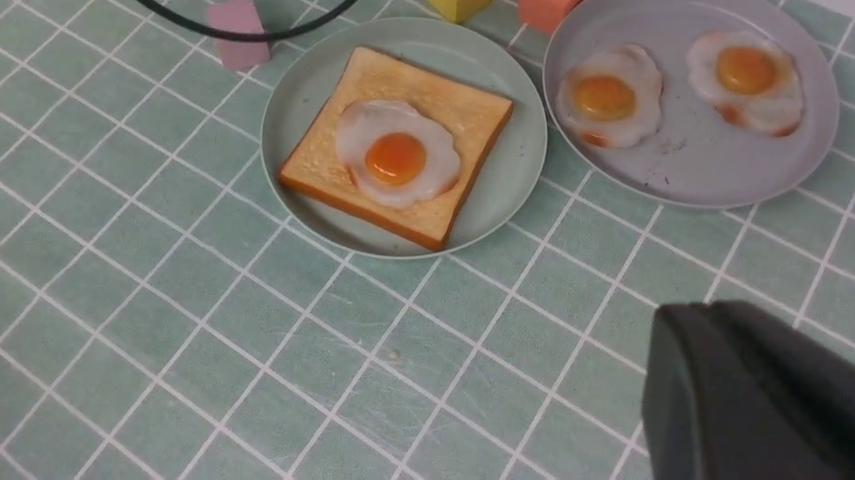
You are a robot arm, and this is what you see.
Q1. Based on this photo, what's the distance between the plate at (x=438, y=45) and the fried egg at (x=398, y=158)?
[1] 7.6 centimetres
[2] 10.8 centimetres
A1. 2

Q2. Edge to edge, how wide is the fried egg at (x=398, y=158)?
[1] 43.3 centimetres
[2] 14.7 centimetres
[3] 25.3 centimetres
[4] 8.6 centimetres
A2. 4

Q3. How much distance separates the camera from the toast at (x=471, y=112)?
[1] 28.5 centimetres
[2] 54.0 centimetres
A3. 2

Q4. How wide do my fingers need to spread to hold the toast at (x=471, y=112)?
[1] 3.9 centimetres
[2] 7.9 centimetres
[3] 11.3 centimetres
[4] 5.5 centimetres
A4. 3

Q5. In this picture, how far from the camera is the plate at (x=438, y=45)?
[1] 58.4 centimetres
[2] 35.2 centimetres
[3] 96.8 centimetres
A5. 1

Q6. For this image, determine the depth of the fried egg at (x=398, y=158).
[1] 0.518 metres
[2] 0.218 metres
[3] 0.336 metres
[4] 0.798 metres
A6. 1

